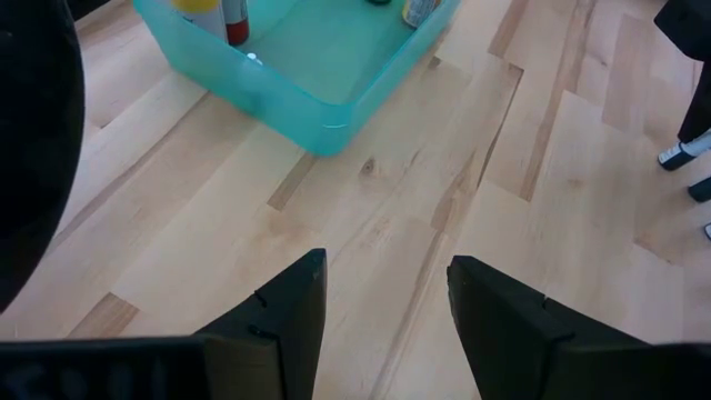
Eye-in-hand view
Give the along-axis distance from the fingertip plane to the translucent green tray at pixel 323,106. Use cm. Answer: 12.9 cm
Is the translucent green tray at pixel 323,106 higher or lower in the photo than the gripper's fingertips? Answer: higher
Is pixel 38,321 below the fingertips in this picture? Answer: yes
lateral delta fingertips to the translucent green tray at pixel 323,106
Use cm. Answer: 3.2 cm to the left
